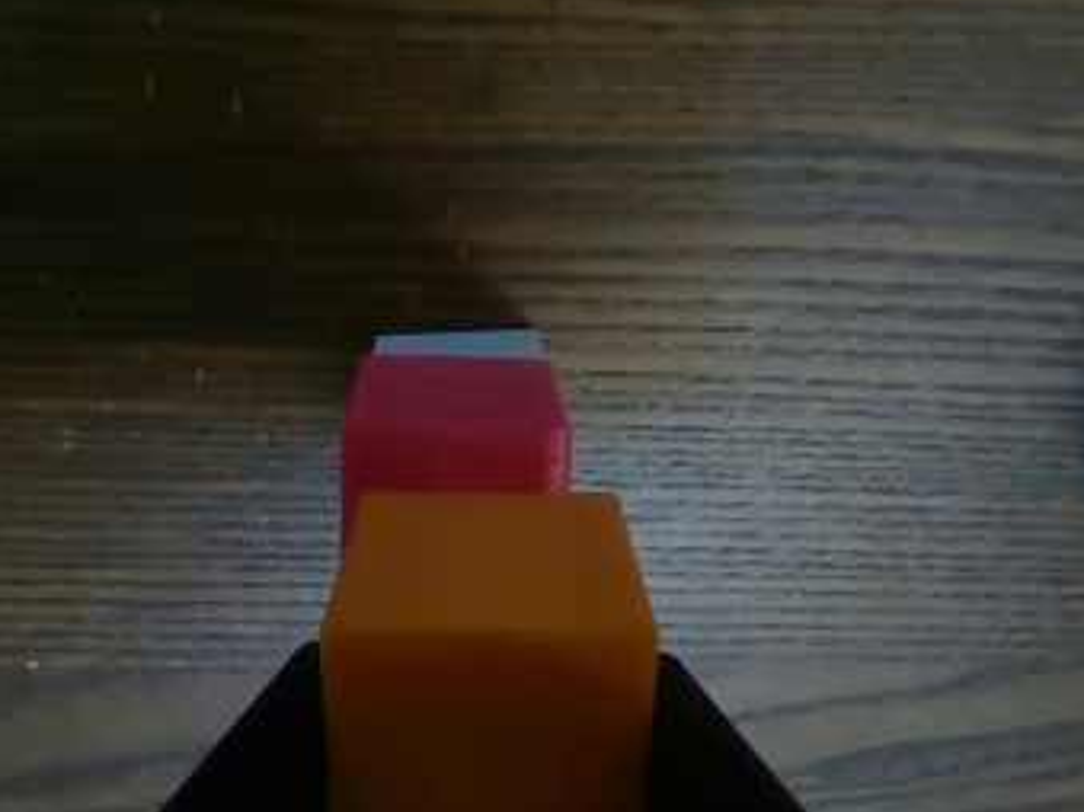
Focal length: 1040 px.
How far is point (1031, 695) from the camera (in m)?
0.18
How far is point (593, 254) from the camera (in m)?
0.16
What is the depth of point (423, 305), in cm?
16.4
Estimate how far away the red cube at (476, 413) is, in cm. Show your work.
Actual span ≈ 2.7 cm
Opposite edges: (343, 441), (562, 396)
Span in the image = sqrt((562 - 343)^2 + (441 - 396)^2) = 224 px
Distance = focal length * actual span / span in the image = 1040 * 2.7 / 224 = 12.5 cm
